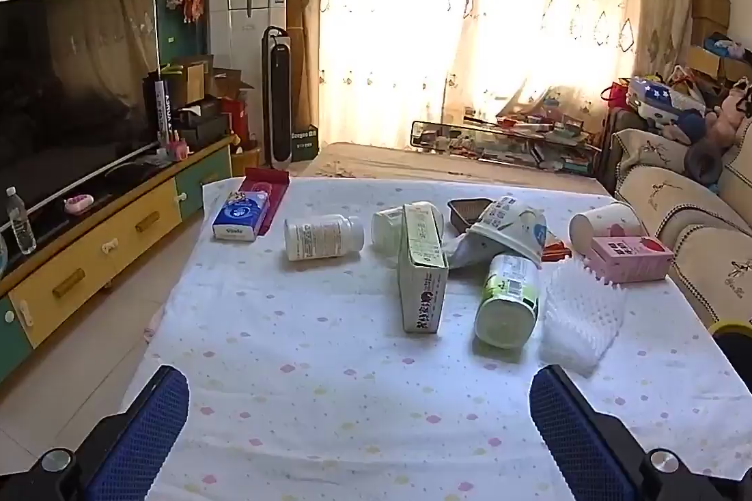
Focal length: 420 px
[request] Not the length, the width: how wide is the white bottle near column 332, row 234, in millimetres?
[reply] The white bottle near column 332, row 234: about 46 millimetres.
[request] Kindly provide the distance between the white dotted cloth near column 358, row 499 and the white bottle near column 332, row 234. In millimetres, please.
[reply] approx 283 millimetres
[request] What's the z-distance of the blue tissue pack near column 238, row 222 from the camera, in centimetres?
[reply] That's 50.5 centimetres.
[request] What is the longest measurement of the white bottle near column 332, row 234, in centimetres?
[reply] close to 8.6 centimetres
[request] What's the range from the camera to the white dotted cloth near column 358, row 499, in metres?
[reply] 0.242 metres.
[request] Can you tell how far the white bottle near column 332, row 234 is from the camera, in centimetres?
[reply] Maybe 45.6 centimetres.
